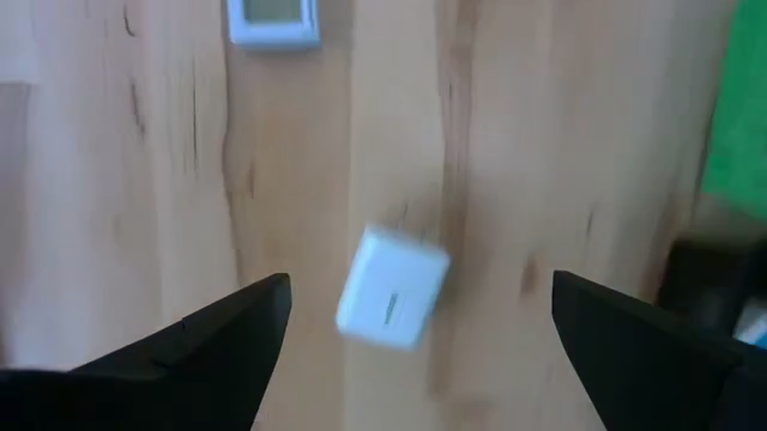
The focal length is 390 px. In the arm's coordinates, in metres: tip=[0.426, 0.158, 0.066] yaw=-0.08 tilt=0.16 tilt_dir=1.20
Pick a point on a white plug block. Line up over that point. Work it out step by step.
White plug block: pixel (400, 265)
Going straight down, the gripper lands at: (406, 241)
Offset right in the picture ≈ -0.002 m
Offset up in the picture ≈ -0.009 m
Picture right, in the arm's axes = (cos(yaw), sin(yaw)) = (cos(-0.08), sin(-0.08)) = (0.997, -0.080)
Picture up, in the arm's axes = (-sin(yaw), cos(yaw)) = (0.080, 0.997)
Move = offset right * picture right + offset up * picture up = -0.002 * (0.997, -0.080) + (-0.009) * (0.080, 0.997) = (-0.003, -0.009) m
Goal = tip + move = (0.426, 0.158) + (-0.003, -0.009) = (0.423, 0.149) m
Distance to move = sqrt((-0.003)^2 + (-0.009)^2) = 0.009 m
Lined up already (within 0.02 m)? 0.009 < 0.02, so yes
